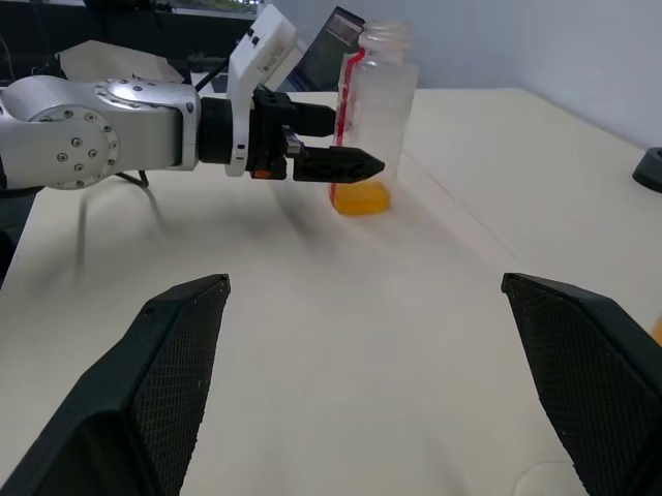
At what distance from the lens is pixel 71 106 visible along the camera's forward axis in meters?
0.24

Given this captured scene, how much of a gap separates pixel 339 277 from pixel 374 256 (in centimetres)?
4.3

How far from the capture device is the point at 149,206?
354 mm

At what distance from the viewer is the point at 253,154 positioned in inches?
12.44

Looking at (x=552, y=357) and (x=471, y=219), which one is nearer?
(x=552, y=357)

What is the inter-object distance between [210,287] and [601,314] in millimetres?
77

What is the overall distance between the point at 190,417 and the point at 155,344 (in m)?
0.02

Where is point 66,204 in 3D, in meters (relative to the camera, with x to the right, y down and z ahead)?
(-0.223, -0.037, 0.347)

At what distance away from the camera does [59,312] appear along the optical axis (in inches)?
10.21

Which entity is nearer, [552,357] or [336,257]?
[552,357]

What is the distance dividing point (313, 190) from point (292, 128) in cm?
10.1

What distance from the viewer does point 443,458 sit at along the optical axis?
210 millimetres

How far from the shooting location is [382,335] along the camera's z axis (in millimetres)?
270

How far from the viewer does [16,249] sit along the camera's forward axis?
0.985 ft

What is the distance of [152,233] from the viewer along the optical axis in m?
0.32

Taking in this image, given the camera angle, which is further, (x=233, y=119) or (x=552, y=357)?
(x=233, y=119)

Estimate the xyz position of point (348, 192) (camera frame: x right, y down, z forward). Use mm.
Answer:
(20, -50, 373)
